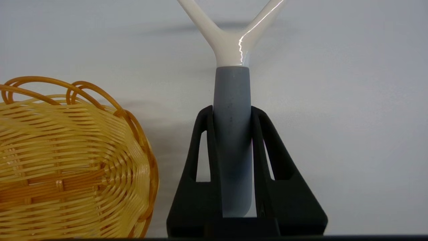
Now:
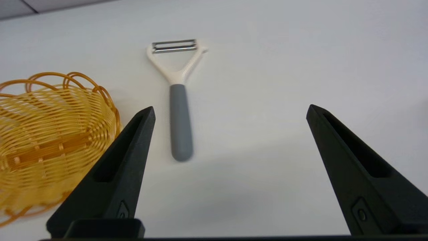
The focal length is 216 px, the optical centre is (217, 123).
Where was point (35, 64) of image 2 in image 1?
[34, 47]
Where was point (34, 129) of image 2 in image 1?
[22, 153]
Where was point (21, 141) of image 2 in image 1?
[1, 169]
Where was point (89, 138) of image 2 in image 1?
[103, 180]
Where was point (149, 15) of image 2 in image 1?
out of view
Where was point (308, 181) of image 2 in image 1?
out of view
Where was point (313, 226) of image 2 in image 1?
out of view
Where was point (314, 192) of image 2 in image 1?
out of view
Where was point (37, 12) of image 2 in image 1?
out of view
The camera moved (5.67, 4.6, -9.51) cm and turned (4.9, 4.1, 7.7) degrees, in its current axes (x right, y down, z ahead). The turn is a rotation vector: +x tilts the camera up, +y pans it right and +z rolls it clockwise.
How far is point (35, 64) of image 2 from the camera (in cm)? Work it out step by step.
Same point in image 1: (34, 47)
Lens distortion: small
With the camera's turn undone = (34, 47) rotated by (-4.9, -4.1, -7.7) degrees = (2, 90)
Parallax in x = 2 - 35 = -33 px
Pixels from centre = 2 - 217 = -215 px
Depth = (focal length * move right - pixels from centre * move ahead) / parallax = (216 * 5.67 - (-215) * (-9.51)) / (-33) = (1224.72 - 2044.65) / (-33) = -819.93 / (-33) = 24.8 cm
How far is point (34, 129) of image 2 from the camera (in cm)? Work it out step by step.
Same point in image 1: (22, 153)
Lens distortion: small
With the camera's turn undone = (22, 153) rotated by (-4.9, -4.1, -7.7) degrees = (-5, 205)
Parallax in y = 205 - 129 = 76 px
Pixels from centre = 205 - 123 = 82 px
Depth = (focal length * move down - pixels from centre * move ahead) / parallax = (216 * 4.6 - 82 * (-9.51)) / 76 = (993.6 - (-779.82)) / 76 = 1773.42 / 76 = 23.3 cm
